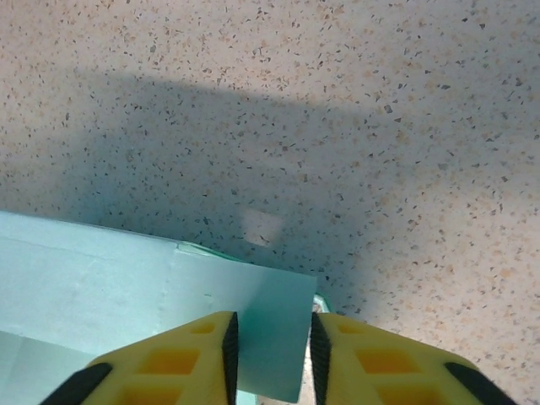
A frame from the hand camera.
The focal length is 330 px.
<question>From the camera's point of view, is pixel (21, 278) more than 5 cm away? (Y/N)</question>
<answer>Y</answer>
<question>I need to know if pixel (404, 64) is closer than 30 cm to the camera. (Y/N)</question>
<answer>Y</answer>
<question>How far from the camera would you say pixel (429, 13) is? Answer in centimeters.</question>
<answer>16.3 cm</answer>
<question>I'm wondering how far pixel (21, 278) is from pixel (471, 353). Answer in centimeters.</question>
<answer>20.1 cm</answer>
